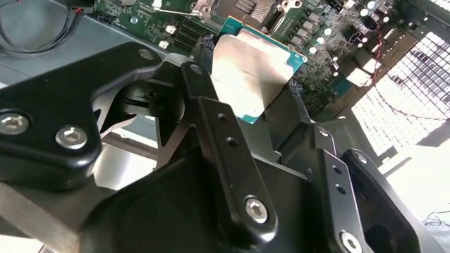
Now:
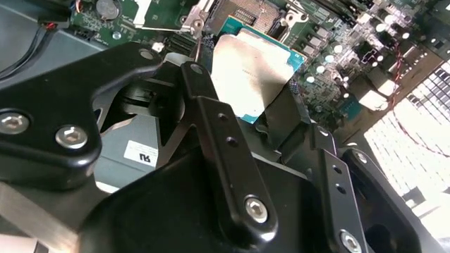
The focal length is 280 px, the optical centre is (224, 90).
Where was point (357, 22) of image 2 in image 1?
[343, 7]
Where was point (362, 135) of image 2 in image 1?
[350, 109]
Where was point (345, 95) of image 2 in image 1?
[335, 74]
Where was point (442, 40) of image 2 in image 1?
[417, 23]
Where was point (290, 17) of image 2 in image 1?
[286, 4]
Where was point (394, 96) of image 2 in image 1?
[377, 73]
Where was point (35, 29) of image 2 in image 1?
[66, 13]
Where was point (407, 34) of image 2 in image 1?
[387, 18]
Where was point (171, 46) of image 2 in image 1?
[182, 29]
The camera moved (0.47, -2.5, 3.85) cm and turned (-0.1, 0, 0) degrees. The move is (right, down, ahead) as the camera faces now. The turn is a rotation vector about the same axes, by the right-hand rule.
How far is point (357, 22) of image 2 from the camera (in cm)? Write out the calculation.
Match in image 1: (343, 7)
Lens distortion: small
With the camera's turn undone = (343, 7) rotated by (0.1, 0, 0) degrees = (343, 6)
Parallax in y = 6 - 22 = -16 px
Pixels from centre = 6 - 90 = -84 px
Depth = (focal length * move down - pixels from centre * move ahead) / parallax = (280 * (-2.5) - (-84) * 3.85) / (-16) = (-700 - (-323.4)) / (-16) = -376.6 / (-16) = 23.5 cm
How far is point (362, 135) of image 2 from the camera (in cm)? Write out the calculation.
Match in image 1: (350, 109)
Lens distortion: small
With the camera's turn undone = (350, 109) rotated by (0.1, 0, 0) degrees = (350, 109)
Parallax in y = 109 - 135 = -26 px
Pixels from centre = 109 - 90 = 19 px
Depth = (focal length * move down - pixels from centre * move ahead) / parallax = (280 * (-2.5) - 19 * 3.85) / (-26) = (-700 - 73.15) / (-26) = -773.15 / (-26) = 29.7 cm
